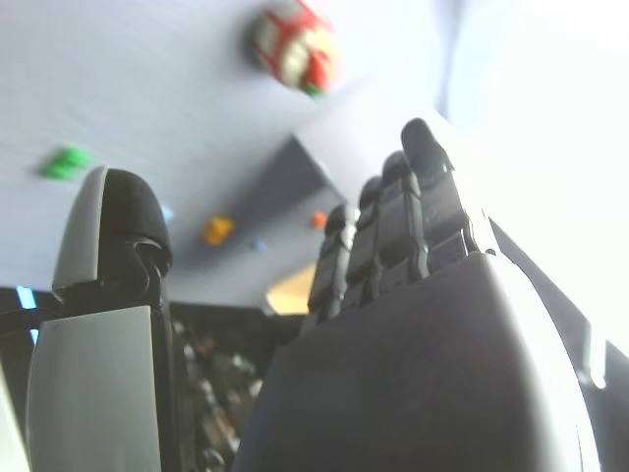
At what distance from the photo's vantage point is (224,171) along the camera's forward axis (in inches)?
15.34

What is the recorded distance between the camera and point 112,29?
214 millimetres

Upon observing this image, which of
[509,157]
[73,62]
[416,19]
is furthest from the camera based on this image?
[509,157]

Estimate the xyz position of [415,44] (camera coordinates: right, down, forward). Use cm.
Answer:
(9.8, -25.7, 40.2)

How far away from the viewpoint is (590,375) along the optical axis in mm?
531

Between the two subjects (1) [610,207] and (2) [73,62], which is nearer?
(2) [73,62]

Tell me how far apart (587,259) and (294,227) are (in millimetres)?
517

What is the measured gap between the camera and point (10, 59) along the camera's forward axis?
194 mm

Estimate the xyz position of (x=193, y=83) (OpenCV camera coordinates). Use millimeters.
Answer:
(-124, -145, 278)

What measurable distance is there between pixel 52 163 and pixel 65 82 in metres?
0.076

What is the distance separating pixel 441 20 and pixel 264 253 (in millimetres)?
465

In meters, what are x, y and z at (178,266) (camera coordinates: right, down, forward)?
(-0.245, 0.025, 0.503)

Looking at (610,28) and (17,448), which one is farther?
(17,448)

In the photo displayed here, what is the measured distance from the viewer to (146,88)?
260 millimetres

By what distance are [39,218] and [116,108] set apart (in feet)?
0.447

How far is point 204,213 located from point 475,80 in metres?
0.426

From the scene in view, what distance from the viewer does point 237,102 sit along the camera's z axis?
32.0 centimetres

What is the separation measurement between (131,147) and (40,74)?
0.089 meters

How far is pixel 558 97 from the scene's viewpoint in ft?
1.260

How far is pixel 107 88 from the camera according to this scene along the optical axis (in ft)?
0.796

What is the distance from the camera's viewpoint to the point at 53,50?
8.04 inches

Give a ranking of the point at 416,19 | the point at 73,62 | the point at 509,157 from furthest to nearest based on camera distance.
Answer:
1. the point at 509,157
2. the point at 416,19
3. the point at 73,62

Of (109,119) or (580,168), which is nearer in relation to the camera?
(109,119)
